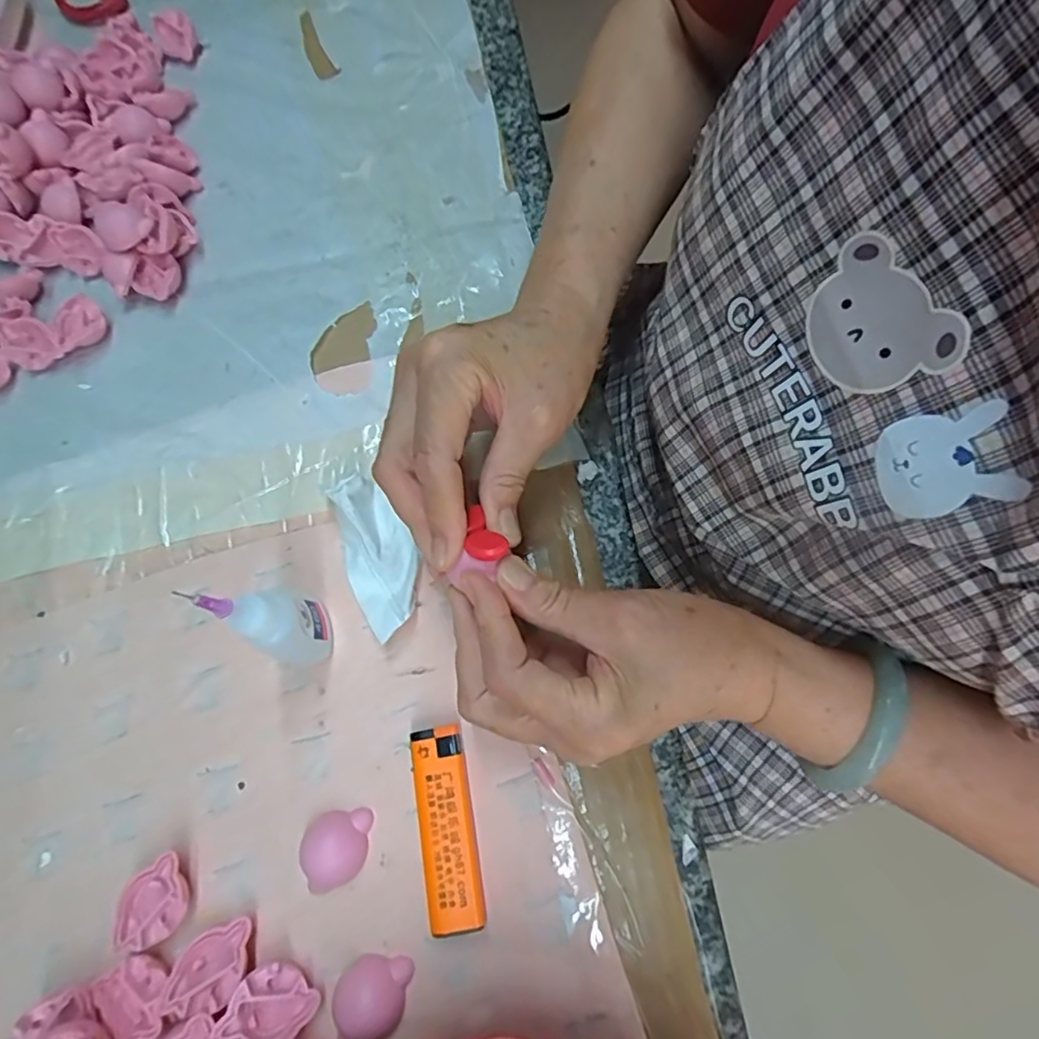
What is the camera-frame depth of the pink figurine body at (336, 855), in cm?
25.5
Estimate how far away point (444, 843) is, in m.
0.248
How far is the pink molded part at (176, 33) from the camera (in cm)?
40.7
